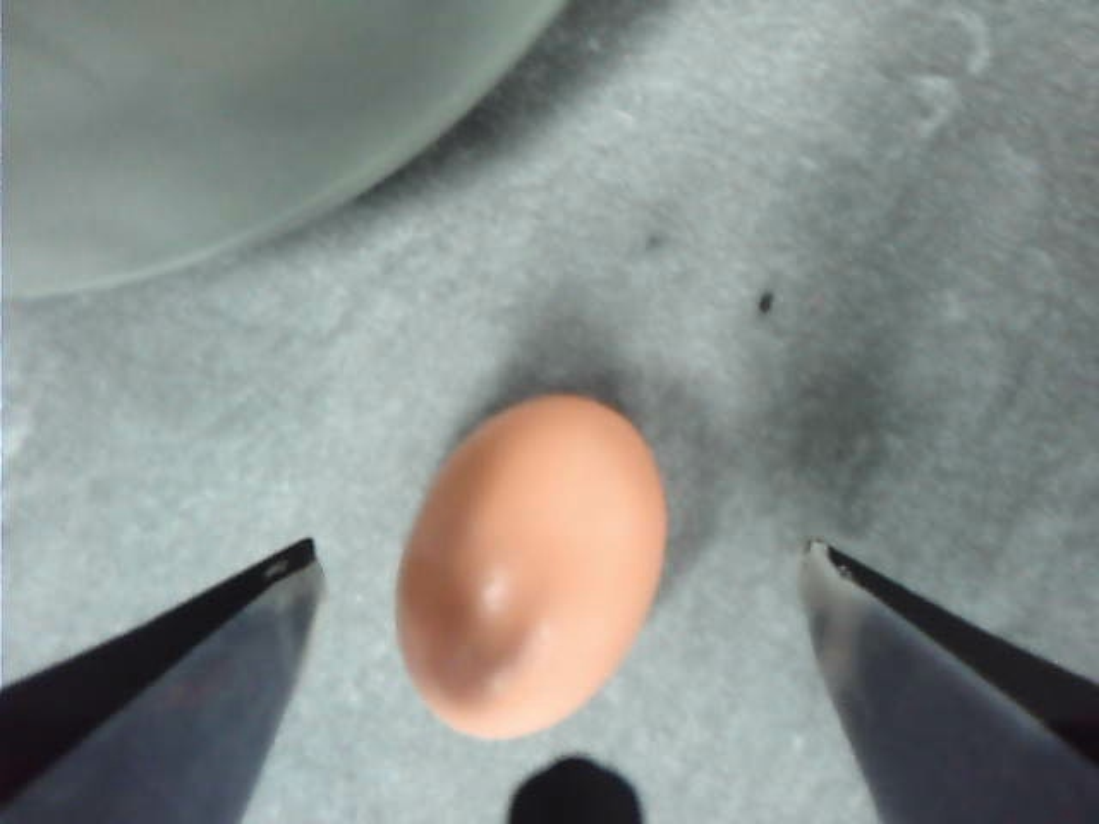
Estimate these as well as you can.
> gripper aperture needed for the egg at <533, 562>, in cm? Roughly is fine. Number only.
4
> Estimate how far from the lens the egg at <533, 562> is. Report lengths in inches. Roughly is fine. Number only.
5
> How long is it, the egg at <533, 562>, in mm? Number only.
59
